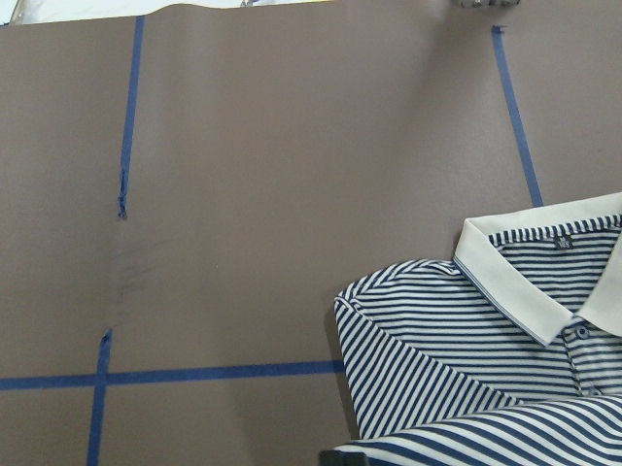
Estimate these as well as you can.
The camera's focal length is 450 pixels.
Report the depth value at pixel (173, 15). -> 52.0 centimetres
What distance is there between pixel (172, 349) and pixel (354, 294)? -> 16.5 centimetres
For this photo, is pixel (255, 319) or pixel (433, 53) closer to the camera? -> Pixel (255, 319)
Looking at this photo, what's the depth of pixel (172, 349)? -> 39.1 centimetres
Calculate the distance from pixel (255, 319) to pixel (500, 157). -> 28.2 centimetres
